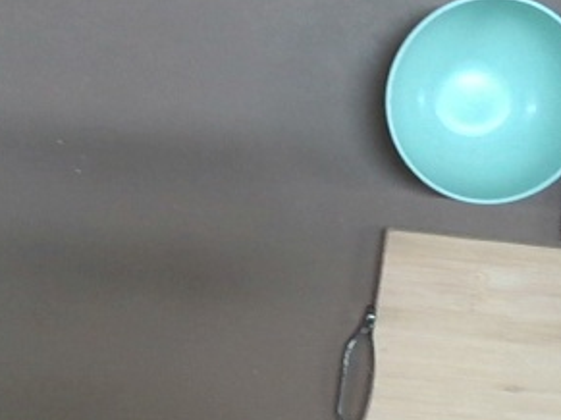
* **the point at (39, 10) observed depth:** 20 inches
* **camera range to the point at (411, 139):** 19 inches
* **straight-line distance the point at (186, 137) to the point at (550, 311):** 11 inches
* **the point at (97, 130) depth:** 21 inches
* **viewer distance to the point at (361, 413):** 22 inches
